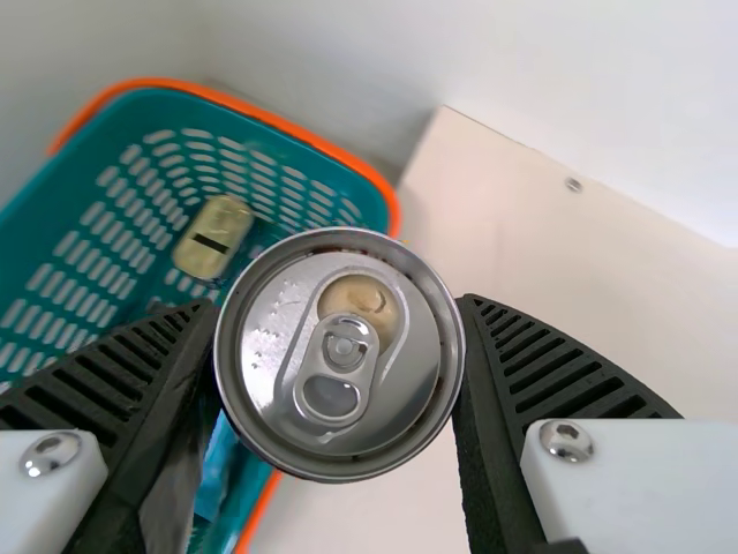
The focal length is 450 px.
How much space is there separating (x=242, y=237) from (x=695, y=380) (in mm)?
495

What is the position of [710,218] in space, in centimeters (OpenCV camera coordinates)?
(35.8, -5.4, 46.7)

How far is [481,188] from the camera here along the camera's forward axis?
466 millimetres

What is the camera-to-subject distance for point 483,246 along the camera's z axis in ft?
1.463

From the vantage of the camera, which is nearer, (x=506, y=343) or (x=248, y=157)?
(x=506, y=343)

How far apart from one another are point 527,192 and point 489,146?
6.4 cm

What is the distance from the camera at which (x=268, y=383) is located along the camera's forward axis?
0.328 ft

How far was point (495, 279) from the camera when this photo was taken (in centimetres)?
43.6

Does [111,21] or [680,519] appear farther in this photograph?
[111,21]

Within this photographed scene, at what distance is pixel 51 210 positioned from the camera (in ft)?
1.145

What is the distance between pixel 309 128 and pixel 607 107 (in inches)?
14.29

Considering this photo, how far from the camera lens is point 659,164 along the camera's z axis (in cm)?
43.6

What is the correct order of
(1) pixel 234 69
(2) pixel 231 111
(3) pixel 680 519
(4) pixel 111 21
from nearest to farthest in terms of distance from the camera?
(3) pixel 680 519 < (2) pixel 231 111 < (4) pixel 111 21 < (1) pixel 234 69

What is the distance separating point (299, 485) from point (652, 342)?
0.362 meters

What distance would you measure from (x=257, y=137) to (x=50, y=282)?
0.713ft

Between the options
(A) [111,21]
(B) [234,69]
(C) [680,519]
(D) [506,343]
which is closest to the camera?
(C) [680,519]

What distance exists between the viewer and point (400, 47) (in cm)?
44.4

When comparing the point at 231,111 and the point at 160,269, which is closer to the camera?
the point at 231,111

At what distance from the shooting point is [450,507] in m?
0.365

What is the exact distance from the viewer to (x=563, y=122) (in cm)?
44.1

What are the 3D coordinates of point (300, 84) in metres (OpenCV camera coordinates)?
(-0.084, -0.225, 0.546)

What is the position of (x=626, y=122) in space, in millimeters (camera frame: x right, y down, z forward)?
(238, -136, 412)

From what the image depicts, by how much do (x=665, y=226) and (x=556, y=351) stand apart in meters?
0.494
